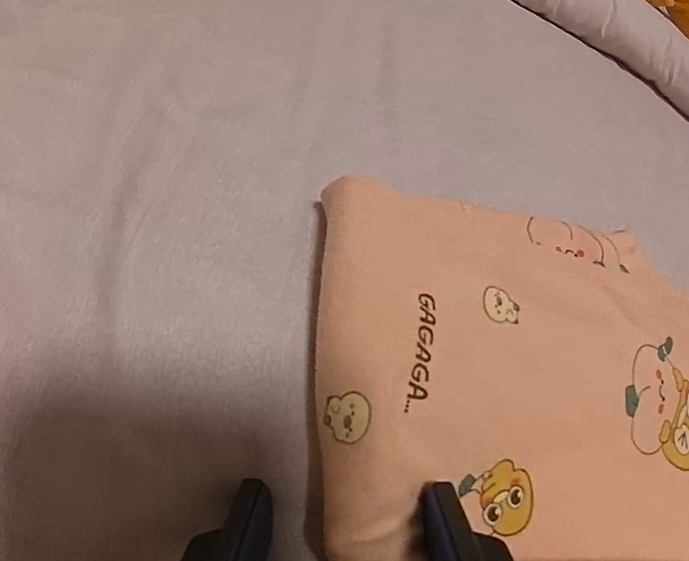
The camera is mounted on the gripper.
Operator: Give the depth of point (x=319, y=401) relative to the camera. [inches]
Robot: 5 in.
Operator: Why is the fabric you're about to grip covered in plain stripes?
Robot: It isn't striped; it has a cartoon print.
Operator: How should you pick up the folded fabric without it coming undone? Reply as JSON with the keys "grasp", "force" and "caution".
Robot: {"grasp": "pinch all the layers together at the folded edge", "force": "gentle but firm enough to stop the layers slipping", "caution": "avoid catching the sheet underneath, and lift slowly so the fold holds"}
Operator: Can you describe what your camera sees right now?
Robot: A folded piece of peach fabric with cartoon characters and some lettering lies on a pale greyish-lilac cloth surface. The dark tips of my gripper show at the bottom edge, with one overlapping the peach fabric. A rolled or raised edge of pale fabric is visible in the top right corner.
Operator: Which is the closer of the two, point (x=150, y=139) or the lilac bed near (x=74, y=215)?
Robot: The lilac bed near (x=74, y=215).
Operator: Please identify which of the small peach garment near (x=585, y=412) and point (x=655, y=307) is nearest the camera.
Robot: The small peach garment near (x=585, y=412).
Operator: Distance between the small peach garment near (x=585, y=412) and the lilac bed near (x=74, y=215) please
[inches]
Robot: 7 in.
